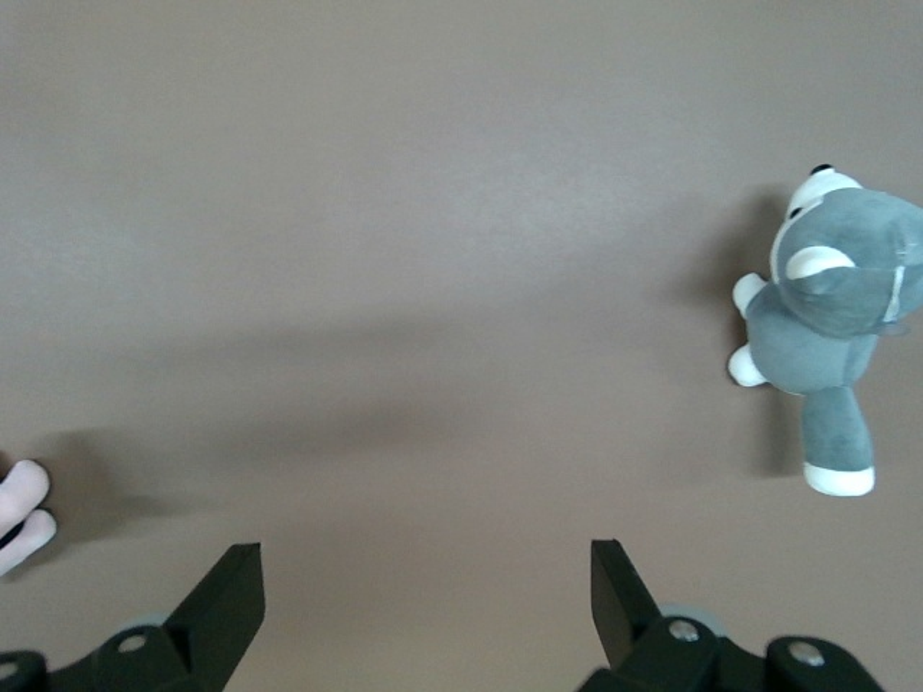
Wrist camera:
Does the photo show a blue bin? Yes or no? no
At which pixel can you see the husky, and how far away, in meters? (x=831, y=325), 0.430 metres
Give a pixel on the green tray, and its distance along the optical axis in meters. no green tray visible
